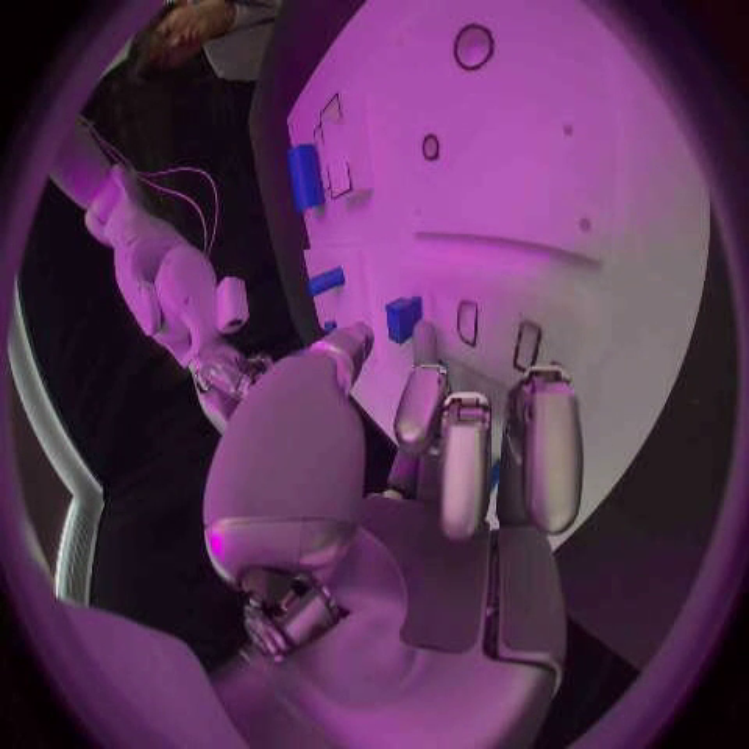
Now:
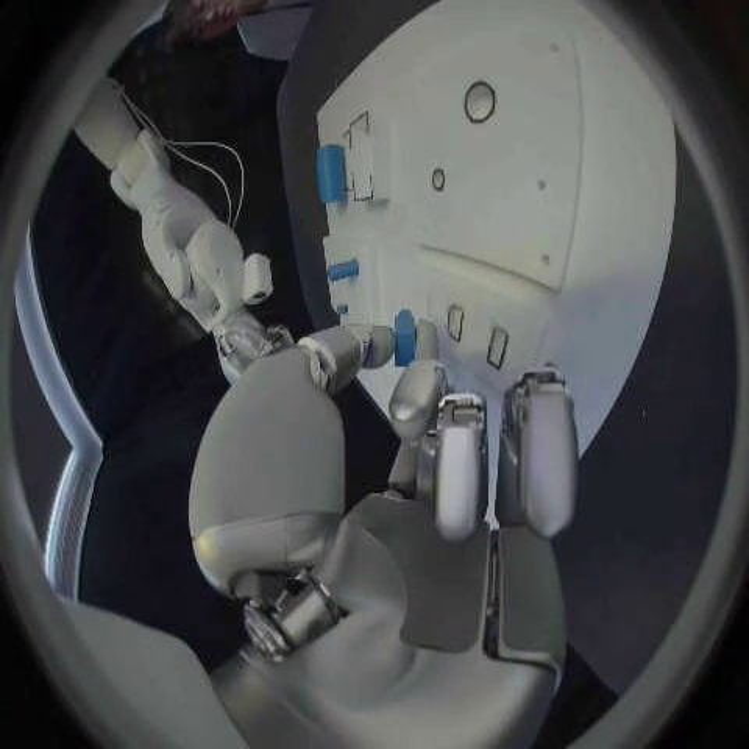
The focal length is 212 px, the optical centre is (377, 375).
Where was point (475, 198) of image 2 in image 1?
[481, 161]
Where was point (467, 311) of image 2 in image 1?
[482, 306]
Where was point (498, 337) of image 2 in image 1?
[528, 335]
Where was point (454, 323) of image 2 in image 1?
[467, 324]
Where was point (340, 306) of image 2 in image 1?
[328, 323]
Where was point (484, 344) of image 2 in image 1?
[508, 344]
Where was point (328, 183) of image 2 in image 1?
[302, 187]
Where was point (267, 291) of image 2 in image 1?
[243, 317]
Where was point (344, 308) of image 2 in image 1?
[331, 324]
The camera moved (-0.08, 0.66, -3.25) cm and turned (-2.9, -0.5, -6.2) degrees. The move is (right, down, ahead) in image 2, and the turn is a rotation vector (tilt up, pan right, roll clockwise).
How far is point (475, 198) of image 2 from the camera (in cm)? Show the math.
In image 1: (481, 161)
Lens distortion: too large to triangulate
Estimated depth ~ 9.6 cm
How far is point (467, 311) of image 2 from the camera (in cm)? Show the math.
In image 1: (482, 306)
Lens distortion: too large to triangulate
Estimated depth ~ 13.1 cm
